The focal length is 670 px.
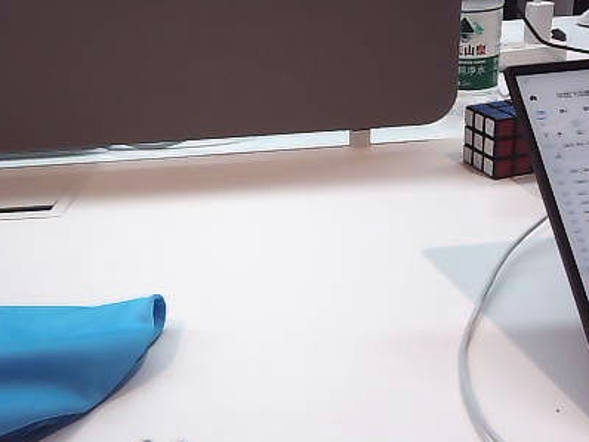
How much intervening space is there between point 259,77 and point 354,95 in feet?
0.34

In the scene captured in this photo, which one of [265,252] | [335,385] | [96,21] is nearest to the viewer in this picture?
[335,385]

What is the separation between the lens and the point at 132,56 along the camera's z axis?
0.69 m

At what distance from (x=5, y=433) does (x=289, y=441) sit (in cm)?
14.4

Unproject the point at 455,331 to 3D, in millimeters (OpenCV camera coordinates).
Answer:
(99, 69, 432)

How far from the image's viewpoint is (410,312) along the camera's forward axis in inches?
17.84

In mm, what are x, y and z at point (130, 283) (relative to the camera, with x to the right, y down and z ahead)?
(-124, 47, 503)

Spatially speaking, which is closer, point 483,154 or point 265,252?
point 265,252

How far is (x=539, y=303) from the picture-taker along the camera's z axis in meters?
0.46

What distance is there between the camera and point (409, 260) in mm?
518

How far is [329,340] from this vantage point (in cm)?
42.8

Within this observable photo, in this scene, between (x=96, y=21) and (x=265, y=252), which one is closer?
(x=265, y=252)

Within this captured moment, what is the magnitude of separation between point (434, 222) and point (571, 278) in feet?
0.70

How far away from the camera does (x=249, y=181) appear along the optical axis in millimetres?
688

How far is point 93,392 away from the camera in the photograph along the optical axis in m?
0.37

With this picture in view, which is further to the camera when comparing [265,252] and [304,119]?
[304,119]

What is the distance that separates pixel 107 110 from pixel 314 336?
1.332 feet

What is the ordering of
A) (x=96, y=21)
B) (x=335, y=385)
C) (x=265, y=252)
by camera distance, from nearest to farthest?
(x=335, y=385), (x=265, y=252), (x=96, y=21)

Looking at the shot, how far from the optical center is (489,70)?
2.774ft

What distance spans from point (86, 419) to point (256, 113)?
0.43 metres

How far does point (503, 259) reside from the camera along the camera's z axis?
0.51 metres

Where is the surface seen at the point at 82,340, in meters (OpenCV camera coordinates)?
(-0.119, 0.067, 0.370)

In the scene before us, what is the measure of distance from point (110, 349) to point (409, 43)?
1.546 ft
